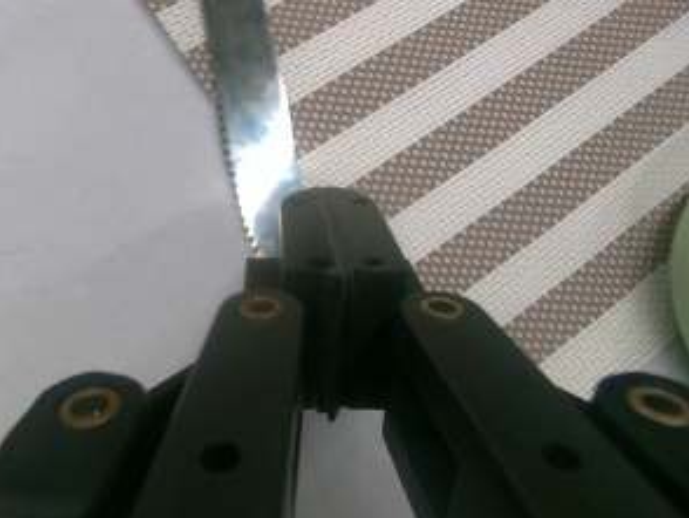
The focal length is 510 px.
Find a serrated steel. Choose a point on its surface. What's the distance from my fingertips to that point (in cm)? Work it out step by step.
Where the fingertips would meet: at (310, 259), depth: about 10.8 cm
Serrated steel: at (256, 130), depth: about 11.3 cm
Ahead = object depth - fingertip depth = 11.3 - 10.8 = 0.5 cm
Right of the fingertips: about -1.2 cm
Down from the fingertips: about -2.9 cm
Total distance = sqrt(ahead^2 + right^2 + down^2) = sqrt(0.5^2 + (-1.2)^2 + (-2.9)^2) = 3.2 cm
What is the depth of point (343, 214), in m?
0.094
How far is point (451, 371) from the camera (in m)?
0.065
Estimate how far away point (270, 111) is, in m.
0.114
